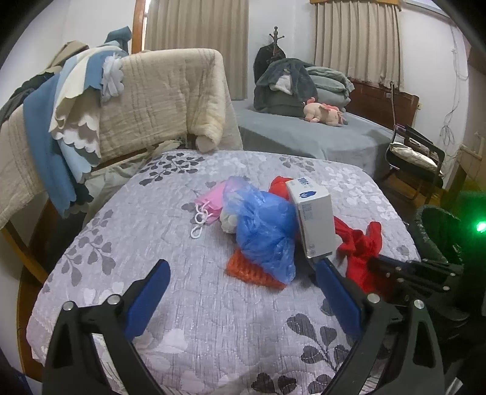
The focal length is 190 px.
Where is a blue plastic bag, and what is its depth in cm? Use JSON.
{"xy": [267, 225], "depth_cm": 16.6}
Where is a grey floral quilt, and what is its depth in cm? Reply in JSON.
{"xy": [218, 334], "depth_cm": 14.1}
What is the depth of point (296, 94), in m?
1.189
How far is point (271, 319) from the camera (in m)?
0.154
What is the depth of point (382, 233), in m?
0.242
